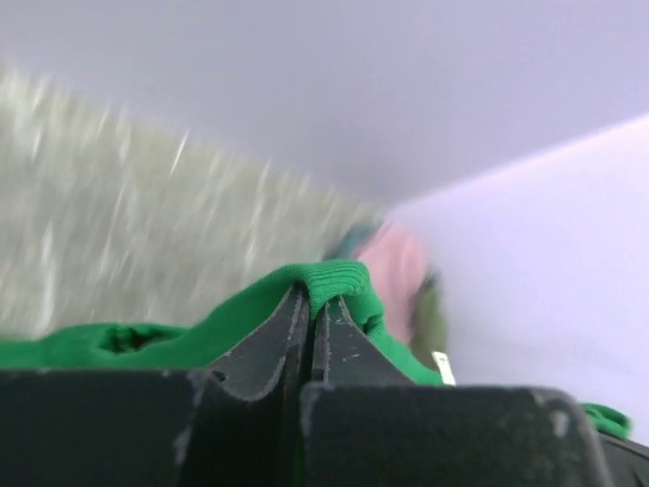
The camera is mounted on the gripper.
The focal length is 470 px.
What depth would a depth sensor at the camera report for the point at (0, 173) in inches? About 18.4 inches
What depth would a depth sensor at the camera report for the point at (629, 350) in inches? About 27.5 inches
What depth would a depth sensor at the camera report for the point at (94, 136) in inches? About 21.8 inches
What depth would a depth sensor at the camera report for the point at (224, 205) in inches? About 26.7 inches
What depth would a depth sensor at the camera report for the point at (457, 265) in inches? About 35.7 inches
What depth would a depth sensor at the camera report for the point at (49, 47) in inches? About 18.9 inches
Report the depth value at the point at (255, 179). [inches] About 29.3 inches
